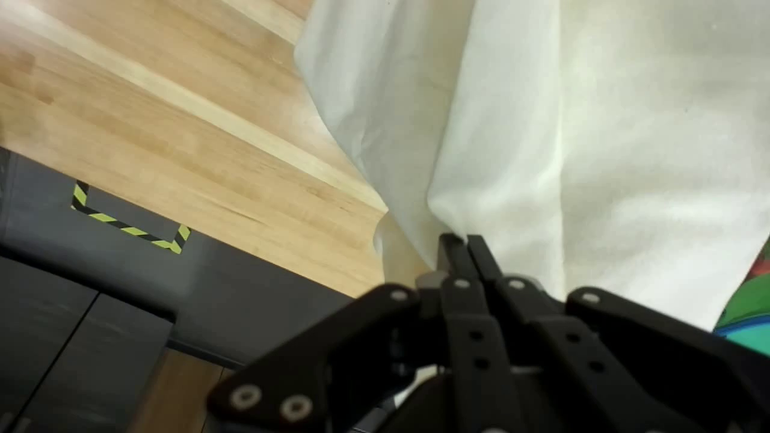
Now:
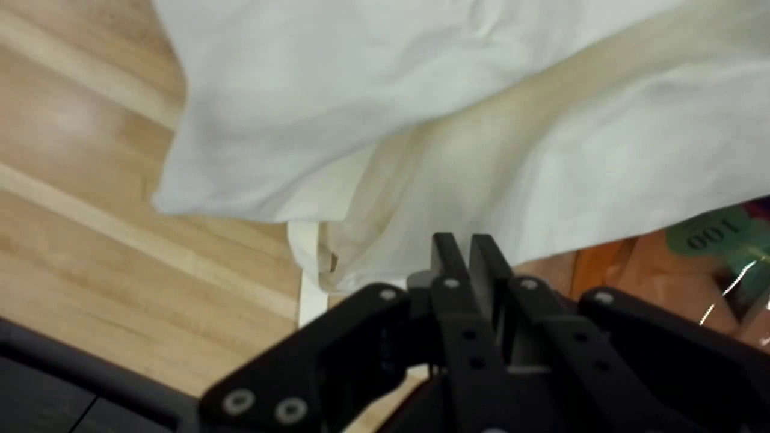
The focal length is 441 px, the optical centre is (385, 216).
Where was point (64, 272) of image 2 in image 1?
[205, 171]
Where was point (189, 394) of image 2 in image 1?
[285, 269]
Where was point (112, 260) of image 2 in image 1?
[249, 163]
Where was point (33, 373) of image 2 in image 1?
[32, 273]
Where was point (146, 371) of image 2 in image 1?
[256, 251]
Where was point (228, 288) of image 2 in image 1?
[338, 187]
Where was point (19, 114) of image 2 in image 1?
[200, 45]
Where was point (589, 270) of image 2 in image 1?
hidden
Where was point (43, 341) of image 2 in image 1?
[39, 243]
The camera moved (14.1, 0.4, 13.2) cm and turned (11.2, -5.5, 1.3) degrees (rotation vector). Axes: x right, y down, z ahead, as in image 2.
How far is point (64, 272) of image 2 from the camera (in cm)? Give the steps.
Match in image 1: (205, 171)
Lens distortion: small
Without the rotation = (205, 171) rotated by (-11.2, 5.5, -1.3) degrees = (253, 261)
Parallax in x = 253 - 64 = 189 px
Pixels from centre = 253 - 385 = -132 px
Depth = (focal length * move right - pixels from centre * move ahead) / parallax = (441 * 14.1 - (-132) * 13.2) / 189 = (6218.1 - (-1742.4)) / 189 = 7960.5 / 189 = 42.1 cm
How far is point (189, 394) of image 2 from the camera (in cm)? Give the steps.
Match in image 1: (285, 269)
Lens distortion: small
Without the rotation = (285, 269) rotated by (-11.2, 5.5, -1.3) degrees = (328, 360)
Parallax in x = 328 - 189 = 139 px
Pixels from centre = 328 - 385 = -57 px
Depth = (focal length * move right - pixels from centre * move ahead) / parallax = (441 * 14.1 - (-57) * 13.2) / 139 = (6218.1 - (-752.4)) / 139 = 6970.5 / 139 = 50.1 cm
